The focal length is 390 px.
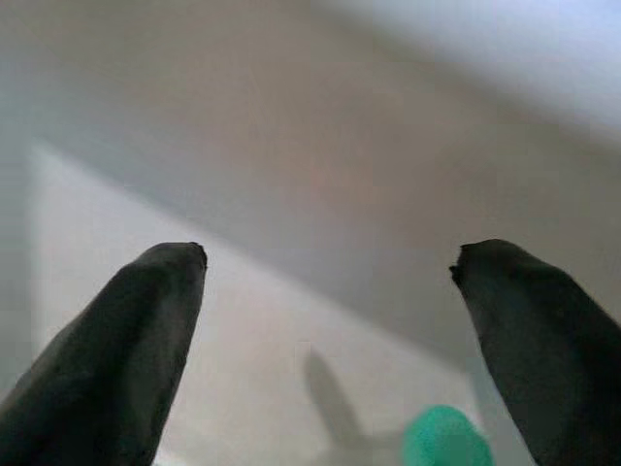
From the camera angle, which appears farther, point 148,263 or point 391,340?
point 391,340

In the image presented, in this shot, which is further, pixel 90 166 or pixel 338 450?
pixel 338 450

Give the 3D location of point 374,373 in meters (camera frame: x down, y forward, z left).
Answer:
(0.074, 0.198, -0.031)

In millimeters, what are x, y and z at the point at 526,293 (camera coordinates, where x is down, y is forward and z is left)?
(12, 72, -39)

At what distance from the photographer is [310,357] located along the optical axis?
0.669ft

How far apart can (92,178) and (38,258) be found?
6.6cm

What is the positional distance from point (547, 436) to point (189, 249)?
0.081m

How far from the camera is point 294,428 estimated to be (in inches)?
8.74

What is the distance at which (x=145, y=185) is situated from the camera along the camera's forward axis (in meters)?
0.172

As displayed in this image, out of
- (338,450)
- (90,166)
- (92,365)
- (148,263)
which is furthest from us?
(338,450)

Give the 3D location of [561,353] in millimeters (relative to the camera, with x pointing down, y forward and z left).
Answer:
(21, 64, -41)

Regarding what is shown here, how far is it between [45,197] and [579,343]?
0.683ft

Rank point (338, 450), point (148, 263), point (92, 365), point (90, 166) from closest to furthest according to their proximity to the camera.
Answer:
point (92, 365) → point (148, 263) → point (90, 166) → point (338, 450)

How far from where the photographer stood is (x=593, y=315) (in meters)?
0.066

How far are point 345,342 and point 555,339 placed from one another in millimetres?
137

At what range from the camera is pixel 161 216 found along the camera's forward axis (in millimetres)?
177

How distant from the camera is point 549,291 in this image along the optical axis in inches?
2.76

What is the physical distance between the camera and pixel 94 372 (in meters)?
0.055

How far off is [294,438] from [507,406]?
0.575 ft

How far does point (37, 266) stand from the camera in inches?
8.12

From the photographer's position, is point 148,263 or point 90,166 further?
point 90,166

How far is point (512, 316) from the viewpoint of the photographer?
7.6 cm
